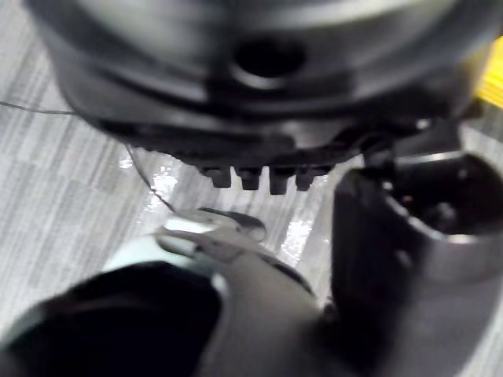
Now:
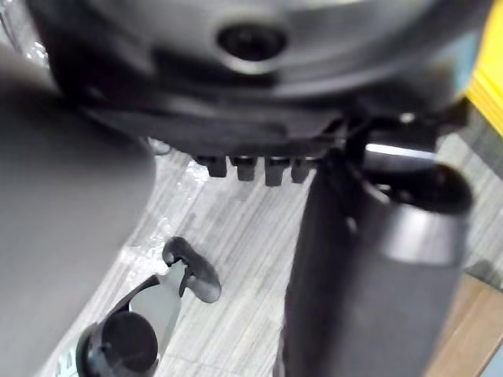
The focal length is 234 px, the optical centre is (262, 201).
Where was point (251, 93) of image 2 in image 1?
moved
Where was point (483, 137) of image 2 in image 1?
out of view
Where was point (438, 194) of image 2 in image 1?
on the gripper
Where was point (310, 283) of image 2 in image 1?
on the gripper
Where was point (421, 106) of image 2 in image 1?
on the gripper
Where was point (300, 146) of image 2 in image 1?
on the gripper
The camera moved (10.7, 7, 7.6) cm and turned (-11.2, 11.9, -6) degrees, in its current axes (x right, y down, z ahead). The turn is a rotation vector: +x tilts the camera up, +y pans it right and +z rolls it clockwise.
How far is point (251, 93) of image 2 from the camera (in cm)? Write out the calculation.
In image 1: it moved, so can't triangulate
Estimated depth ≈ 4.7 cm
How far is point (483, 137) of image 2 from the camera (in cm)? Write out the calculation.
In image 1: out of view, so can't triangulate
Estimated depth ≈ 72.4 cm
